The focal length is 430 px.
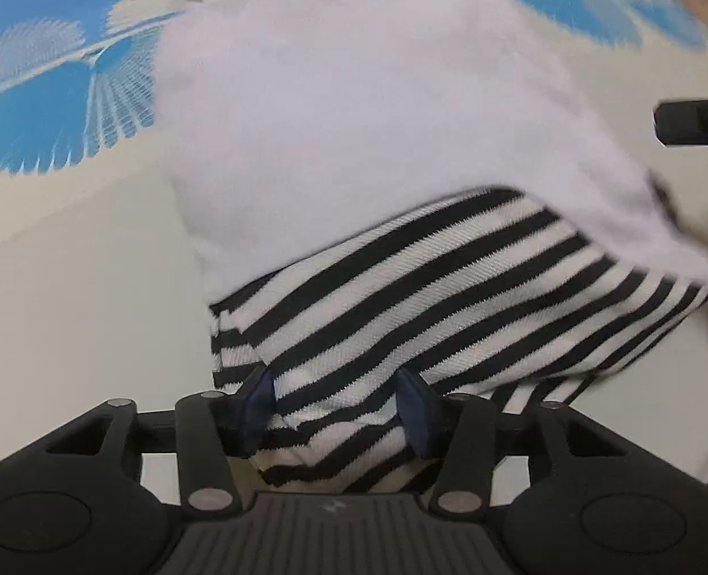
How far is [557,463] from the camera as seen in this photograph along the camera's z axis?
6.8 centimetres

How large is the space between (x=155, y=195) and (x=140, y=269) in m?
0.050

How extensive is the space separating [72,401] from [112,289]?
67mm

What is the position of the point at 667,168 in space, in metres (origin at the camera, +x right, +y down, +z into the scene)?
(0.288, -0.105, 0.297)

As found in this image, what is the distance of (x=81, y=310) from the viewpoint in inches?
7.87

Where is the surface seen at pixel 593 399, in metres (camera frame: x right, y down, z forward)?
(0.135, 0.064, 0.205)

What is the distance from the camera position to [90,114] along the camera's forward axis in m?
0.258

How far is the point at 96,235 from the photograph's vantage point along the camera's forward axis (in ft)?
0.717

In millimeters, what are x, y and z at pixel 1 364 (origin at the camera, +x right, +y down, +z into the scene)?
(-203, 47, 179)

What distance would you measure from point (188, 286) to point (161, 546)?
0.595 feet

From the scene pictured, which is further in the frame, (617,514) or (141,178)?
(141,178)

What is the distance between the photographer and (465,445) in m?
0.079

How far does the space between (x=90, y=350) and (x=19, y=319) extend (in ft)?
0.192

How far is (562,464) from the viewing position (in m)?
0.067

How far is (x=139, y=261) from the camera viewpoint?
216 millimetres

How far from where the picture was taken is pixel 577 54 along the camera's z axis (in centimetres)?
35.3

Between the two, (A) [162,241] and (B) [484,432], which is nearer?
(B) [484,432]

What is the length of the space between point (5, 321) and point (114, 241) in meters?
0.089

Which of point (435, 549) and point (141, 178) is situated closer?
point (435, 549)

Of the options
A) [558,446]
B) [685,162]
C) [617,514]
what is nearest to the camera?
[617,514]

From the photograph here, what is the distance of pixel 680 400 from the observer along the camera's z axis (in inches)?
8.28

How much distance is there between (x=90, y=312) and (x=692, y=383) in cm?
38.3

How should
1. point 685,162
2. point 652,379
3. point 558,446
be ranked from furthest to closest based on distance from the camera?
1. point 685,162
2. point 652,379
3. point 558,446
